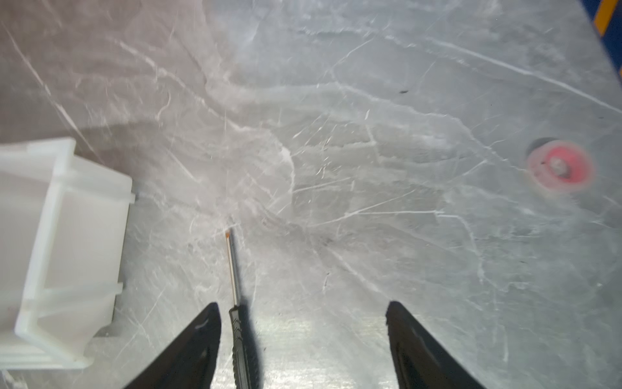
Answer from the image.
ok so the surface at (x=420, y=365) and the surface at (x=314, y=306), which one is further away from the camera in this shot
A) the surface at (x=314, y=306)
B) the surface at (x=420, y=365)
Answer:
A
Is the surface at (x=103, y=252) nearer to the camera than the surface at (x=458, y=23), or the other way round?
A) the surface at (x=103, y=252)
B) the surface at (x=458, y=23)
Answer:
A
How far back from the lens is the surface at (x=198, y=196)?
A) 11.1cm
B) 16.7cm
C) 25.1cm
Answer:
C
